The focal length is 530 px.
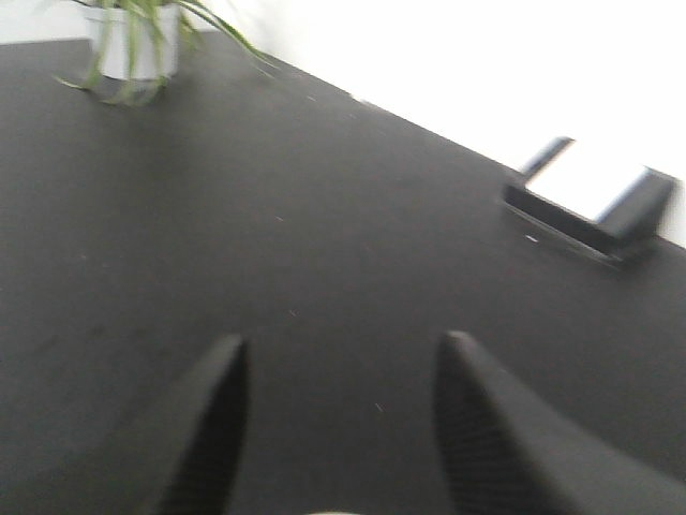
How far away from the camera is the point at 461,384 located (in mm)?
98

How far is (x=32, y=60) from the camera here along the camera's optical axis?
3.614 ft

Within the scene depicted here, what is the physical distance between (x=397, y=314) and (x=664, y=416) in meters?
0.20

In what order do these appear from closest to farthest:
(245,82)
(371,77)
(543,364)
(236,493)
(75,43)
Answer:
(236,493), (543,364), (371,77), (245,82), (75,43)

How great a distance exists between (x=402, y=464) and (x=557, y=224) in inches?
14.43

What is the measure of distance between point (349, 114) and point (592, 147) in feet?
1.32

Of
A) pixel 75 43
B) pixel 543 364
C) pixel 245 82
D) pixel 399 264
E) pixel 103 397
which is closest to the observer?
pixel 103 397

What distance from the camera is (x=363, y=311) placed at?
0.45 m

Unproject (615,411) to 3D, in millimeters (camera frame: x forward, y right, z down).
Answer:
(373, 192, 122)

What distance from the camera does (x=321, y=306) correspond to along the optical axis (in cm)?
45.4

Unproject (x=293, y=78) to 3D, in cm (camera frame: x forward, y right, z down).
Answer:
(107.0, -10.0, -32.2)

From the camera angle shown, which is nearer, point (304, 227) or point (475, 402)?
point (475, 402)

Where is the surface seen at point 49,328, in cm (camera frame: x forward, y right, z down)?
(41.1, -22.6, 7.0)

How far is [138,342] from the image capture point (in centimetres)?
40.2

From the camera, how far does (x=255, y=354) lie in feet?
1.31

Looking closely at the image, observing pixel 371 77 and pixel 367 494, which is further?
pixel 371 77

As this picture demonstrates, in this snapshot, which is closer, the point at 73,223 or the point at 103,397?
the point at 103,397

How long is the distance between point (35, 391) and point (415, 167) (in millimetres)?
519

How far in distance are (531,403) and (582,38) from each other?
0.63 m

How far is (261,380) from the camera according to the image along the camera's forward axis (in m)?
0.38

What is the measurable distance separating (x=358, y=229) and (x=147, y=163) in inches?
11.94

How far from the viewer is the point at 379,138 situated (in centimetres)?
81.2

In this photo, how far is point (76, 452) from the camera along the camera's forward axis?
0.32 meters
